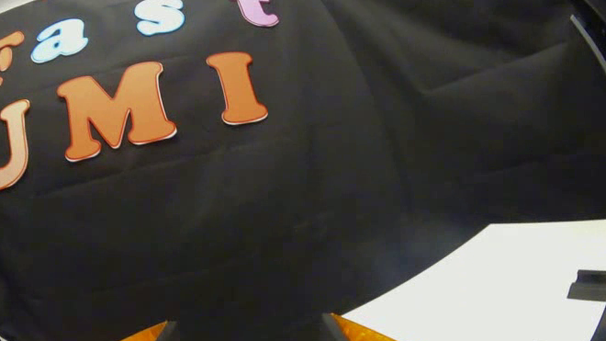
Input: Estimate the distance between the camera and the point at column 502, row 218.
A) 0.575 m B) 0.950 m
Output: B) 0.950 m
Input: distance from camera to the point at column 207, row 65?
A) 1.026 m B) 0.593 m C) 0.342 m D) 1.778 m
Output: A) 1.026 m
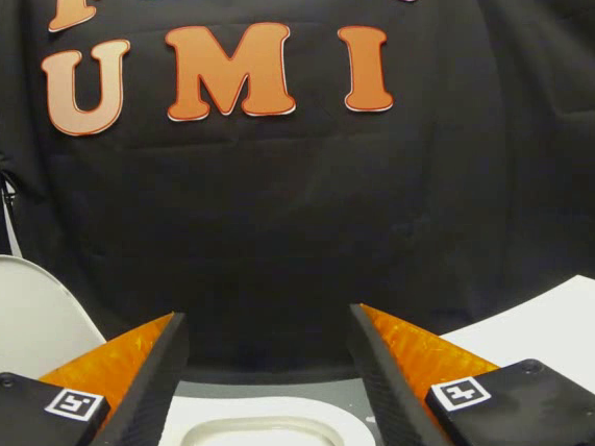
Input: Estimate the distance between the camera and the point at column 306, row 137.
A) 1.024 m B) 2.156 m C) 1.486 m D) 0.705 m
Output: A) 1.024 m
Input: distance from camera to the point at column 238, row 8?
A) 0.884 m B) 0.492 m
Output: A) 0.884 m
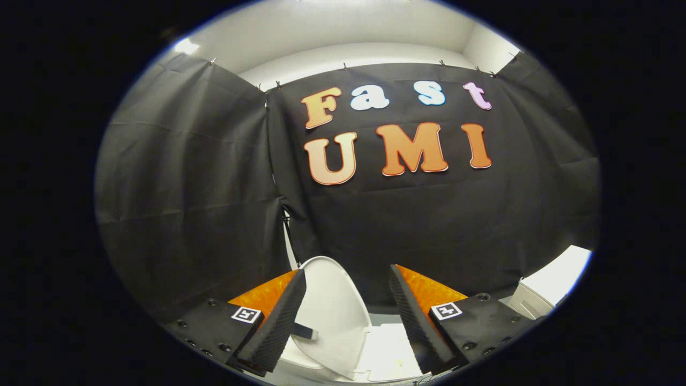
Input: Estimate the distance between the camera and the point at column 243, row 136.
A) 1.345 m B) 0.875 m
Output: B) 0.875 m
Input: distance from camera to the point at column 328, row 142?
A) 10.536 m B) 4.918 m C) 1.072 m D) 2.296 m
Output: C) 1.072 m
